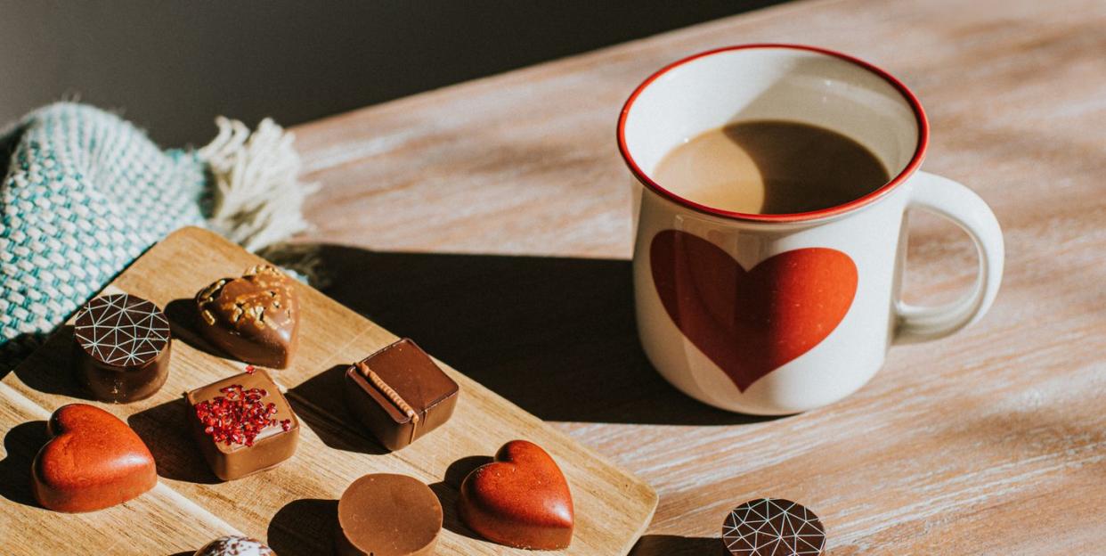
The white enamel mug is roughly 10 cm across.
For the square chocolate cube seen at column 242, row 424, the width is 3 cm.
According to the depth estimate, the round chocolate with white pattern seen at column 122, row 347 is 43 cm from the camera.
